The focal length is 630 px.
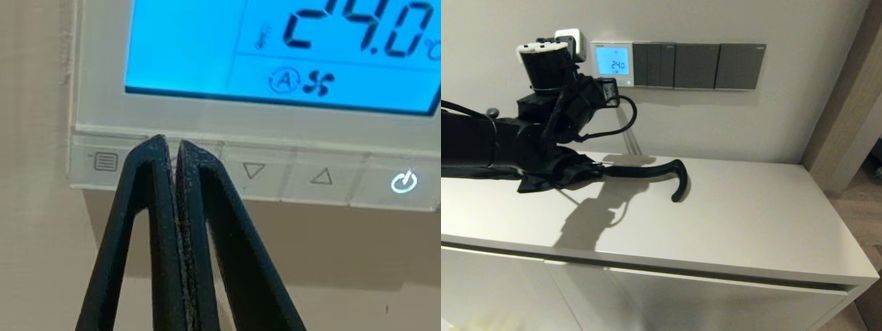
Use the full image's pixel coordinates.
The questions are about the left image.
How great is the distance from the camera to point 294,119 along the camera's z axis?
5.21 inches

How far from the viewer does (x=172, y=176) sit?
0.124 meters

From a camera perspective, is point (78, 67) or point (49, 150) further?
point (49, 150)

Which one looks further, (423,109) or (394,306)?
(394,306)

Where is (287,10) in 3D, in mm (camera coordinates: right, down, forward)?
(12, -28, 118)

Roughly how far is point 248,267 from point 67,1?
66mm

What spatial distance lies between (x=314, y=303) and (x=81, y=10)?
0.378 feet

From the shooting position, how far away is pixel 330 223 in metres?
0.171

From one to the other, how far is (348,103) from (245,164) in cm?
2.4

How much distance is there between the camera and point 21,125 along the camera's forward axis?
140 millimetres

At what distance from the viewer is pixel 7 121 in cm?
13.9

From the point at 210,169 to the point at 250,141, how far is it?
0.070 feet

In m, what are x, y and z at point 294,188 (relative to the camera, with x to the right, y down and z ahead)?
(0.016, 0.005, 0.142)

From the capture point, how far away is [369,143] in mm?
138

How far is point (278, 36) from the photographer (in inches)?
4.77

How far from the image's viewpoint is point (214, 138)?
5.18 inches

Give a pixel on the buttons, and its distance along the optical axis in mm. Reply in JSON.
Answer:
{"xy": [255, 170], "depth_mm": 137}

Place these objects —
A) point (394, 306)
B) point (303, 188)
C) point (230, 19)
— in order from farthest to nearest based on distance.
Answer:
point (394, 306), point (303, 188), point (230, 19)
